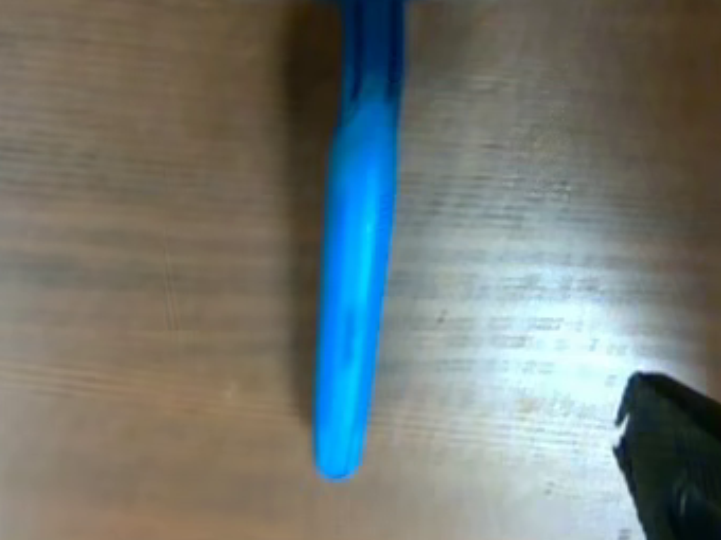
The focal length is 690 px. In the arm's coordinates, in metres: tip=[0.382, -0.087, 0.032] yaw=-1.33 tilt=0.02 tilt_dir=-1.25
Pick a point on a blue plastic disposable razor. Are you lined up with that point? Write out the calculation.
Blue plastic disposable razor: pixel (353, 191)
Spot straight below the gripper: (293, 253)
Offset right in the picture ≈ 0.009 m
Offset up in the picture ≈ 0.021 m
Picture right, in the arm's axes = (cos(yaw), sin(yaw)) = (cos(-1.33), sin(-1.33)) = (0.238, -0.971)
Picture up, in the arm's axes = (-sin(yaw), cos(yaw)) = (0.971, 0.238)
Move = offset right × picture right + offset up × picture up = 0.009 × (0.238, -0.971) + 0.021 × (0.971, 0.238) = (0.023, -0.004) m
New position = tip + move = (0.382, -0.087) + (0.023, -0.004) = (0.405, -0.091) m
Distance to move = √(0.023² + (-0.004)²) = 0.023 m
Lined up (within 0.02 m)? 0.023 ≥ 0.02, so no
